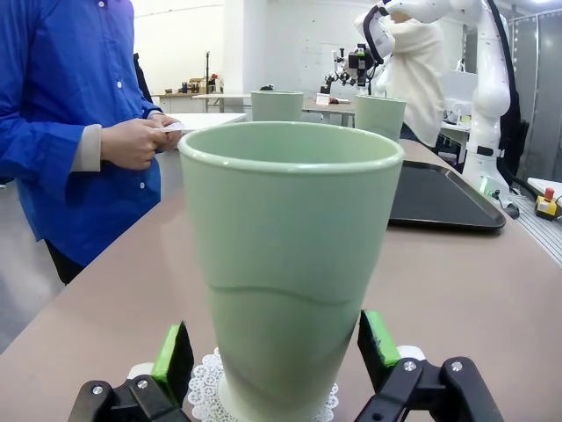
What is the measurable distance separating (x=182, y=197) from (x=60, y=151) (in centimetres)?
22.2

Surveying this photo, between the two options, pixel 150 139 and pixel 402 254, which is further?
pixel 150 139

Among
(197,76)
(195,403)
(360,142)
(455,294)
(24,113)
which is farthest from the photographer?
(197,76)

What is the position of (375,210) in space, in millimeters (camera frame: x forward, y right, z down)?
(88, 27, -1)

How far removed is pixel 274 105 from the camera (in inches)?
19.16

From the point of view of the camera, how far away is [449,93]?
2.11 meters

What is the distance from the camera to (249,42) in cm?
358.6

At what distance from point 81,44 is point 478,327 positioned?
689 millimetres

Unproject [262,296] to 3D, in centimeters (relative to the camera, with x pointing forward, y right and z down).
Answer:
(9.9, -0.6, 2.6)

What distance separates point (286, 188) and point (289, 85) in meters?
4.50

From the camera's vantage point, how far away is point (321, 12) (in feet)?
12.29

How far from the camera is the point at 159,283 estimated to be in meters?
0.28

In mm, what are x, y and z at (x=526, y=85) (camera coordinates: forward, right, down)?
(2984, 3165, -1676)

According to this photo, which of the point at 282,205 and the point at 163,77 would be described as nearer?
the point at 282,205

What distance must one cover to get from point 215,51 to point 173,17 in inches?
37.32

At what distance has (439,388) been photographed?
0.08m

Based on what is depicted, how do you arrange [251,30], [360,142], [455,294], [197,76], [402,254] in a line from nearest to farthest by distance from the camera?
[360,142] → [455,294] → [402,254] → [251,30] → [197,76]

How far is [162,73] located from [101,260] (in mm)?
4655

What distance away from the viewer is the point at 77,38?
40.9cm

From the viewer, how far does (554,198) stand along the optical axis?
842 millimetres

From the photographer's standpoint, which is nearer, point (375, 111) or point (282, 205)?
point (282, 205)

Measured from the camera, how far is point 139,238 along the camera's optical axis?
35.1 cm

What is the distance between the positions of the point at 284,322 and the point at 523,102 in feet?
15.17
